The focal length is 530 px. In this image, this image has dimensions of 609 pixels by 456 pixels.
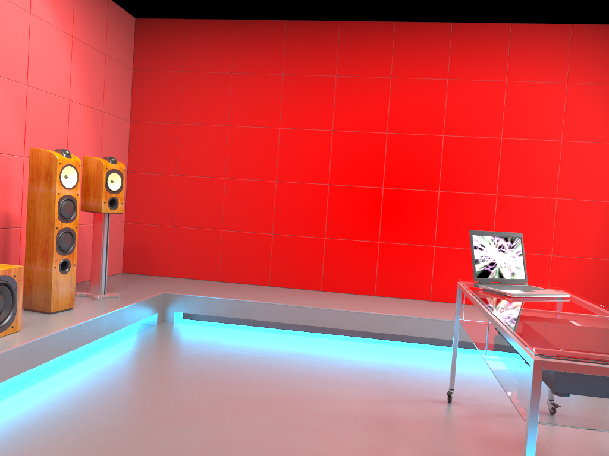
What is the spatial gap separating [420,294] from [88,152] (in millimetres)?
3172

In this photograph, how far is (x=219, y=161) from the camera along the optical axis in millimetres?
5047

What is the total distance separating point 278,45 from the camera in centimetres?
492

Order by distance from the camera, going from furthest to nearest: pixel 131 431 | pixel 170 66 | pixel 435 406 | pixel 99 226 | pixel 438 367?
1. pixel 170 66
2. pixel 99 226
3. pixel 438 367
4. pixel 435 406
5. pixel 131 431

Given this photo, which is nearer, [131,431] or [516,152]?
[131,431]

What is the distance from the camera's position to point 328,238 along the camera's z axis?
4.91 metres

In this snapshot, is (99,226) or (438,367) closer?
(438,367)

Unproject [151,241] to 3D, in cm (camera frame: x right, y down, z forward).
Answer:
(-150, 14, 518)

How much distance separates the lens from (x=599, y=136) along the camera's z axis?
4.52m

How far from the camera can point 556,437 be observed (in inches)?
101

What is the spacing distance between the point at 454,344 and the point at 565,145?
2.56m

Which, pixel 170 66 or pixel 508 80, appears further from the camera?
pixel 170 66

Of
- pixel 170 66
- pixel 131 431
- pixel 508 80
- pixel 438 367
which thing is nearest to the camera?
pixel 131 431

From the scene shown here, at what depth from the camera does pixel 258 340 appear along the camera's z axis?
3985 mm

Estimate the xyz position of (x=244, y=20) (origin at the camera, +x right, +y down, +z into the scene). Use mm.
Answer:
(-568, -1957, 4965)

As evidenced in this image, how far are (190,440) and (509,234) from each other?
1.86m

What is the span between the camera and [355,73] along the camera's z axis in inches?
190

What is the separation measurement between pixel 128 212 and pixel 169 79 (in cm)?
135

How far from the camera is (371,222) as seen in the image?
484cm

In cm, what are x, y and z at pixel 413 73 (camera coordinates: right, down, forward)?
(98, -139, 474)

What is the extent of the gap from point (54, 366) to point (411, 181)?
10.5ft

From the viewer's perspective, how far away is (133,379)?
9.77 ft

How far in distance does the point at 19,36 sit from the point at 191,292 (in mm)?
2253
